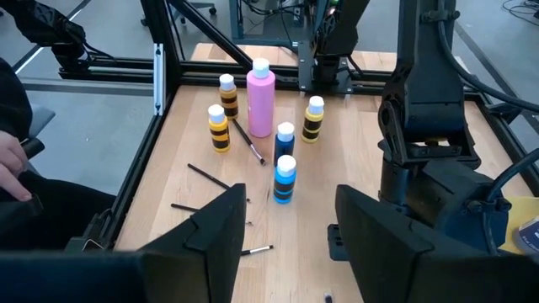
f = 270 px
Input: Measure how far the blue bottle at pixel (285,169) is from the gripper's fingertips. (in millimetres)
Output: Roughly 295 mm.
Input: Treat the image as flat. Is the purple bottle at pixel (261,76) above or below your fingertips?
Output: In the image, the purple bottle at pixel (261,76) is above the fingertips.
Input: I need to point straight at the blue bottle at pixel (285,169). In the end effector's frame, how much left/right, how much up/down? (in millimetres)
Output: In the end effector's frame, pointing the fingers straight at the blue bottle at pixel (285,169) calls for a shift of 14 mm right and 114 mm down.
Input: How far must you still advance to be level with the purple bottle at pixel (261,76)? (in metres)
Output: About 0.378 m along the axis.
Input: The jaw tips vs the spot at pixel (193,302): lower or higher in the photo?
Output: In the photo, the jaw tips appear higher than the spot at pixel (193,302).
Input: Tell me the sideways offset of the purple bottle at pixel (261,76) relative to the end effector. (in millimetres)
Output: For the purple bottle at pixel (261,76): 23 mm left.
